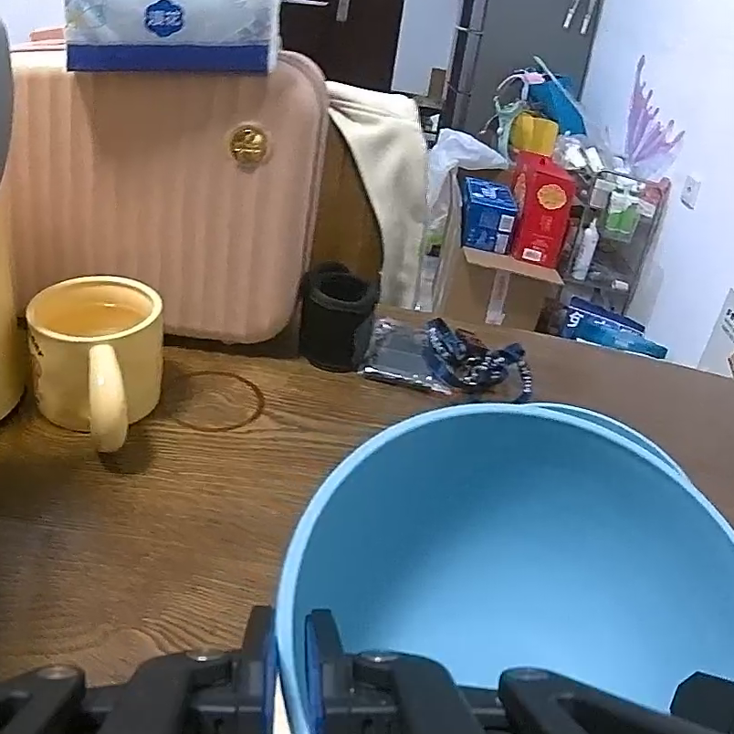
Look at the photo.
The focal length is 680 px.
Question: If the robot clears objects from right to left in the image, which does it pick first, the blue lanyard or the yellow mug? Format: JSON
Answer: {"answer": "the blue lanyard"}

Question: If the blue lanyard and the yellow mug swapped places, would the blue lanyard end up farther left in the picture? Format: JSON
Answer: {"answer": "yes"}

